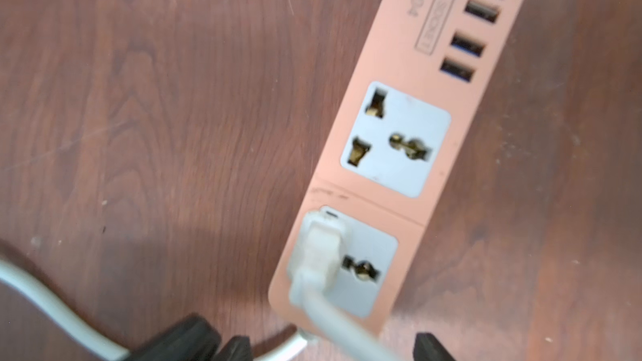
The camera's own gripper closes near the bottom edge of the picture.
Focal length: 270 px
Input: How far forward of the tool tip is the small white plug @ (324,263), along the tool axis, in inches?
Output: 0.5
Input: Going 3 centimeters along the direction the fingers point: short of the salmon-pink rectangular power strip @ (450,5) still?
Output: yes
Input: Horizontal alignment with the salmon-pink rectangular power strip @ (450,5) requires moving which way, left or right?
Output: right
